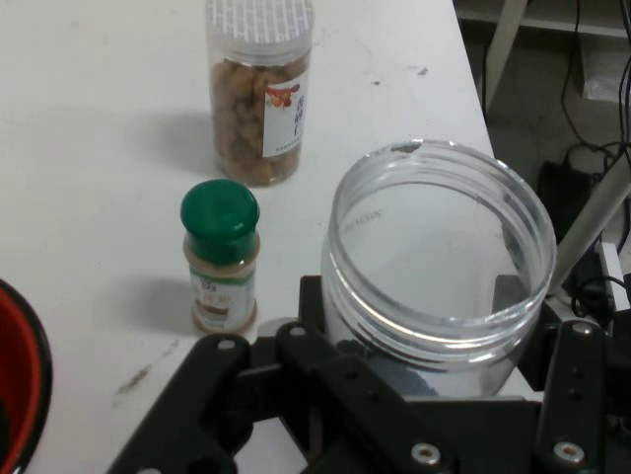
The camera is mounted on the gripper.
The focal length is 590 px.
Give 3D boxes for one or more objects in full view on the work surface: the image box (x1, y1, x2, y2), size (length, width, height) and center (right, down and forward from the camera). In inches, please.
- green-capped spice bottle: [180, 180, 260, 333], [1.4, 1.3, 4.0], [-1.9, 0.8, 12.3] in

